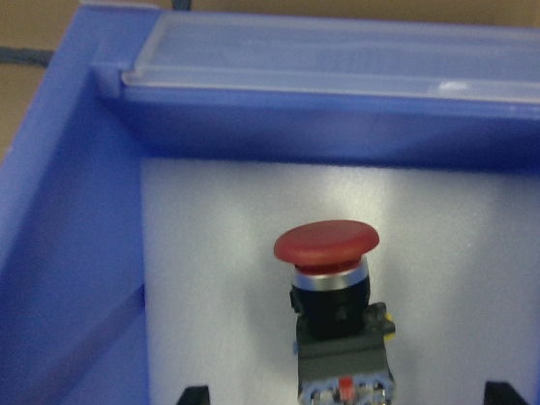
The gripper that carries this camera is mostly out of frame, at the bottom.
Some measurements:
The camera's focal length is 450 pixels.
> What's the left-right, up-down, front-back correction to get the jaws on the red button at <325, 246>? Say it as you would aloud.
One centimetre left / five centimetres up / one centimetre forward
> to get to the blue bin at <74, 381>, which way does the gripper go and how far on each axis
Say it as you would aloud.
Eight centimetres left / two centimetres up / two centimetres back
